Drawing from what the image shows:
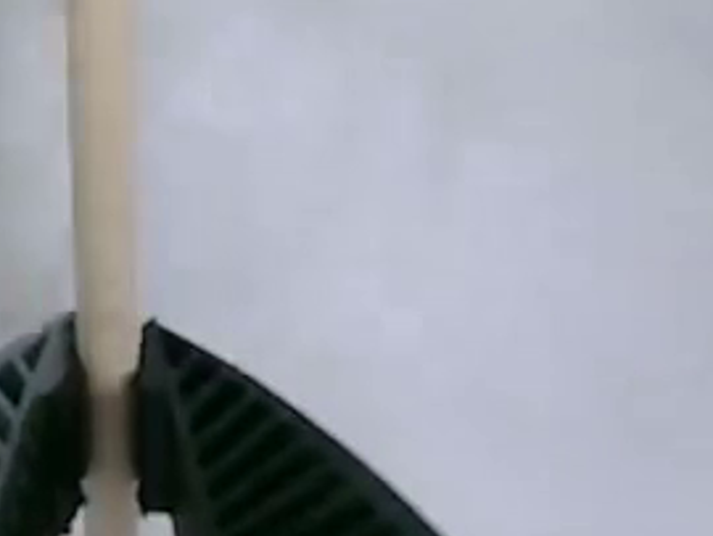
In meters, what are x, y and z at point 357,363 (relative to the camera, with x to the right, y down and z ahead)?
(0.000, 0.014, 0.185)

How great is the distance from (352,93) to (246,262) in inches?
1.17

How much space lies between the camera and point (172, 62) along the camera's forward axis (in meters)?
0.152

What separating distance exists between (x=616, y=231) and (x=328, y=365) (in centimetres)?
4.6

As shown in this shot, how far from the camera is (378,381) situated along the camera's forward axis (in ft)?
0.614

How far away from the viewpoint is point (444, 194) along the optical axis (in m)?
0.171

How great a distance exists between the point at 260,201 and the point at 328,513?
0.069 m

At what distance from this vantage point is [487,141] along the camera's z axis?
0.549ft

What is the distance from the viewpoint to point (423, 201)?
17.1cm

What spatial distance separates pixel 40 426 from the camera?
115 mm

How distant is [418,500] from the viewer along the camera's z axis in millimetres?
201

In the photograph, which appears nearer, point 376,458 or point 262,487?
point 262,487

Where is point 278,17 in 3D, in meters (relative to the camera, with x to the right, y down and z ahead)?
(-0.010, -0.032, 0.152)

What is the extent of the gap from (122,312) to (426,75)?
5.5cm

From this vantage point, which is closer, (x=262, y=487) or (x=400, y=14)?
(x=262, y=487)

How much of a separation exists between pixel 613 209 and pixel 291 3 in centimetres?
5.7

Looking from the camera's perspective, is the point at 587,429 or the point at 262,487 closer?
the point at 262,487

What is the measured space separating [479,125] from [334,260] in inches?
1.11

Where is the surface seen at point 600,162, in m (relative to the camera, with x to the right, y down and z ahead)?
(0.033, -0.015, 0.172)

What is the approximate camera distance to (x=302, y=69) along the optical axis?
157 mm

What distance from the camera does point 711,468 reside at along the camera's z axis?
0.677ft
